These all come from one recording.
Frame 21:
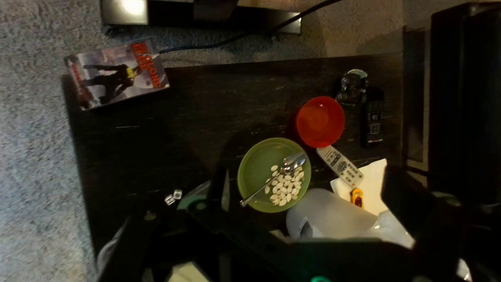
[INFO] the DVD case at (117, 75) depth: 600 millimeters
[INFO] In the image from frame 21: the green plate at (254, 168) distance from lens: 681 millimeters
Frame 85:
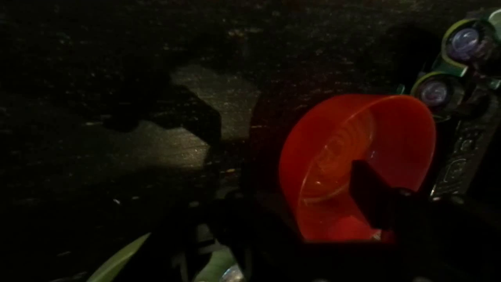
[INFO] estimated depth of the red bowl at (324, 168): 225 millimeters
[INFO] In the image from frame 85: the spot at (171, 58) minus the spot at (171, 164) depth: -26 millimeters
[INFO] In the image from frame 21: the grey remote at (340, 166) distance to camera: 717 millimeters
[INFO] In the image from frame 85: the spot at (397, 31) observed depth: 205 millimeters
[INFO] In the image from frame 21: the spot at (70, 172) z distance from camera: 1010 millimeters
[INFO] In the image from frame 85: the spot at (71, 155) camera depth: 152 millimeters
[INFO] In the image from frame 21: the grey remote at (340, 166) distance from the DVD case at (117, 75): 552 millimeters
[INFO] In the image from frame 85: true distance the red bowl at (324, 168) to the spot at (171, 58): 140 millimeters
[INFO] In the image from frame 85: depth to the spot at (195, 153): 181 millimeters
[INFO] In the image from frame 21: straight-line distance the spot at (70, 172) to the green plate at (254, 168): 725 millimeters
